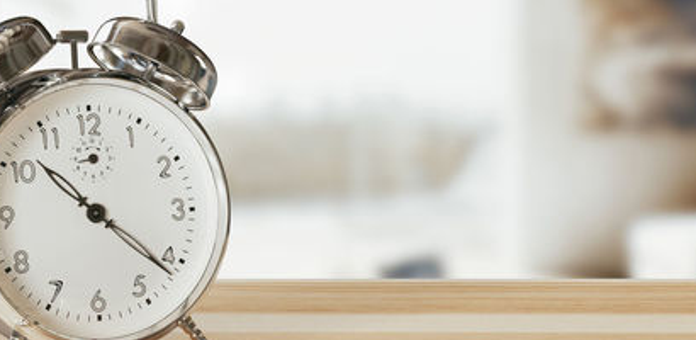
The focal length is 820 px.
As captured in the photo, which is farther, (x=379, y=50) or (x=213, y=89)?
(x=379, y=50)

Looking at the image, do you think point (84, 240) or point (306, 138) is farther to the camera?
point (306, 138)

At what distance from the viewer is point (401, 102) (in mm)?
4510

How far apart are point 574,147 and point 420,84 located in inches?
35.1

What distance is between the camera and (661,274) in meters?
3.45

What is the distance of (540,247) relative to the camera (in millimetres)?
4295

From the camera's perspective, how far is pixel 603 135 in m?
4.22

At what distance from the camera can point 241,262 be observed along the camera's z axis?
4411mm

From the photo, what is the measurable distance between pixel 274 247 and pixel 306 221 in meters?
0.24

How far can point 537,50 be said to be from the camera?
4.22 metres

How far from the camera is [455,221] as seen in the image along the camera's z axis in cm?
462

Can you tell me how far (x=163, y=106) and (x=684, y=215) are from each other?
4236 mm

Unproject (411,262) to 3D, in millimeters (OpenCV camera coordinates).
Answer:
(250, 363, 3223)

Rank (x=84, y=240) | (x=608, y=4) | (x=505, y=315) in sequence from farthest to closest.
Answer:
(x=608, y=4), (x=505, y=315), (x=84, y=240)

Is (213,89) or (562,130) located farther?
(562,130)

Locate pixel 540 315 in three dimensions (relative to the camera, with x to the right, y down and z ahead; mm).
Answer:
(111, 83, 470)

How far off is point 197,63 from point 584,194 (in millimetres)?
4052

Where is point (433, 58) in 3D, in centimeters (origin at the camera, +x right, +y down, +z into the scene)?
(47, -61, 447)

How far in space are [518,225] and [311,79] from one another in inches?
54.3

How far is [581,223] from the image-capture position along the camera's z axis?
13.9 feet

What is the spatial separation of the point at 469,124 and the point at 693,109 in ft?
3.81

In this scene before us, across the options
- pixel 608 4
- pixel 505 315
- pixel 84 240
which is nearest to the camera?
pixel 84 240

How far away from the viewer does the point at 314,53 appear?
4.51 meters
